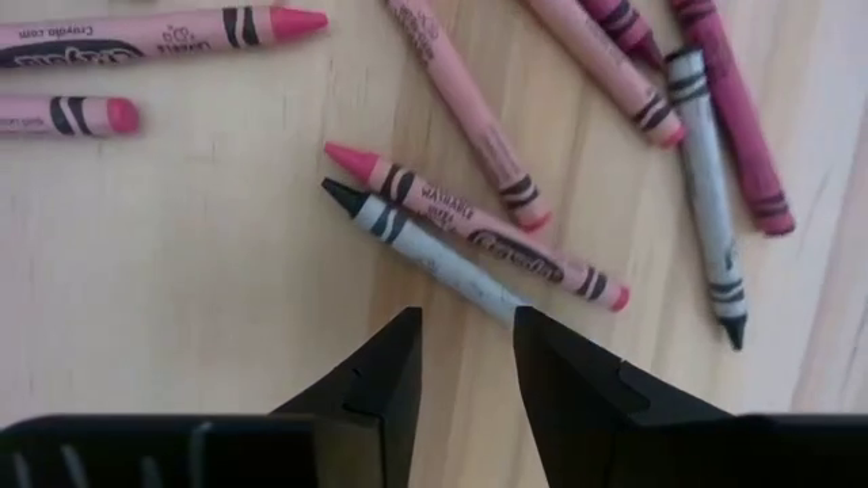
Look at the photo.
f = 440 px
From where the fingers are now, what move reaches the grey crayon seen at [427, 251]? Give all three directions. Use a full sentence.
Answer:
Relative to the jaws and in their own frame, the grey crayon seen at [427, 251] is 1.2 cm to the left, 1.4 cm up and 1.2 cm forward.
